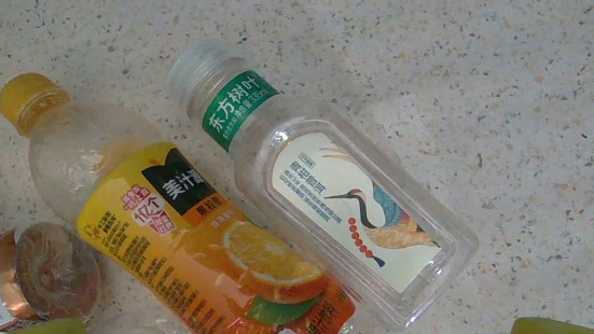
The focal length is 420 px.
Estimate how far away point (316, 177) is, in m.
0.180
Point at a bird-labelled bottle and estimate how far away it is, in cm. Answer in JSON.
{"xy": [335, 197], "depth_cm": 17.8}
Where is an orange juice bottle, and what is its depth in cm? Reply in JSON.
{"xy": [259, 303], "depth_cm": 17.5}
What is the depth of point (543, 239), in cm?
22.6
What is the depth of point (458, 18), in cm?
24.1
